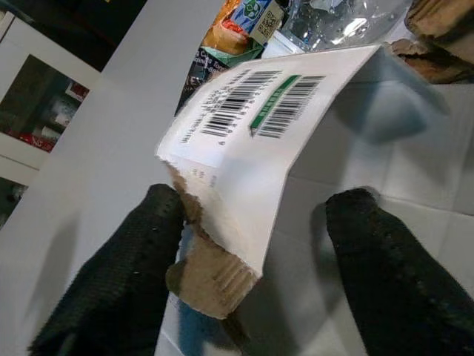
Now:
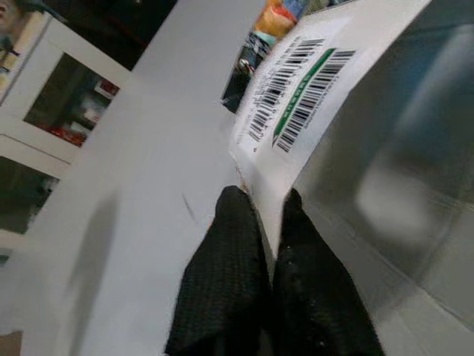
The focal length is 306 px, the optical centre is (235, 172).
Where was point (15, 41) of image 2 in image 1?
out of view
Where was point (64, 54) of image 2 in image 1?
[30, 56]
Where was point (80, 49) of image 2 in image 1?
[47, 50]
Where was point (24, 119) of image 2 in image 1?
out of view
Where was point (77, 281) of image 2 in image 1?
[37, 302]
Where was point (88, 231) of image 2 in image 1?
[51, 246]
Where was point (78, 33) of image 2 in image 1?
[45, 34]
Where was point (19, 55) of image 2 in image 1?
out of view
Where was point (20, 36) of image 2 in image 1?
out of view
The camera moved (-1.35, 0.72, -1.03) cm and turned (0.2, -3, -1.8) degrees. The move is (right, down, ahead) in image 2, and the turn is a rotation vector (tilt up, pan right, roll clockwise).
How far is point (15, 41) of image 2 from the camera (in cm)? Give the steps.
Same point in image 1: out of view, so can't triangulate
Depth ≈ 85.6 cm
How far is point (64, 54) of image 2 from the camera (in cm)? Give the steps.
Same point in image 1: (30, 56)
Lens distortion: small
Corrected for the turn = (30, 56) rotated by (-0.2, 3, 1.8) degrees = (56, 55)
Disparity in x = 56 - 64 = -8 px, too small to triangulate
Depth ≈ 87.4 cm
